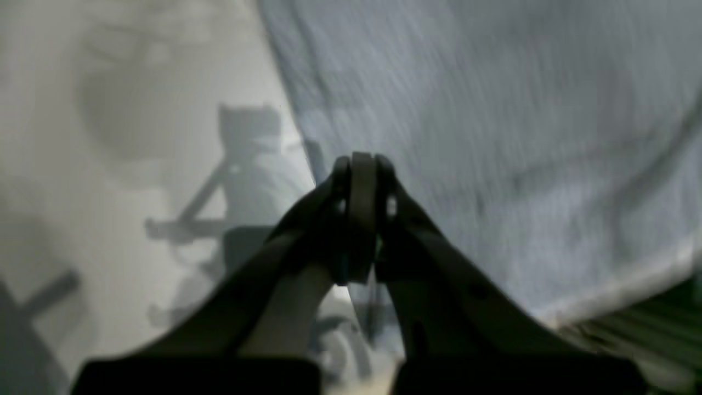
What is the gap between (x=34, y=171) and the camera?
21.4 centimetres

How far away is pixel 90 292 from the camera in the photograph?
0.221 m

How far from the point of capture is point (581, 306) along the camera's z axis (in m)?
0.273

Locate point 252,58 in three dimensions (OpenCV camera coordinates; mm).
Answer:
(-78, -106, 222)

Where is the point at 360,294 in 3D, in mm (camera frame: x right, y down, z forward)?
(2, 77, 243)

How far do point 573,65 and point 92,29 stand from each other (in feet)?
1.276

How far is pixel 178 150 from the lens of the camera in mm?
221

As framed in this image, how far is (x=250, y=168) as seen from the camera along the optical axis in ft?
0.742

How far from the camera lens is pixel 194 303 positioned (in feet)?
0.744

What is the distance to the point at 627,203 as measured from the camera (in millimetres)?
276

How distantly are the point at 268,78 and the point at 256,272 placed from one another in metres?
0.194

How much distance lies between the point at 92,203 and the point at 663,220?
0.498 metres

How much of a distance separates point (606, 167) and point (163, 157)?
0.375m

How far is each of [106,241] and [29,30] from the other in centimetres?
16.2

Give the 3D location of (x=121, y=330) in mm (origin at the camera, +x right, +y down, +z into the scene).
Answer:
(-179, 99, 224)

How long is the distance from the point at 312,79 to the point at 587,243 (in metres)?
0.279

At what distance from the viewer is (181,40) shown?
21.7cm

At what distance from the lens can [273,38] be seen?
8.76 inches
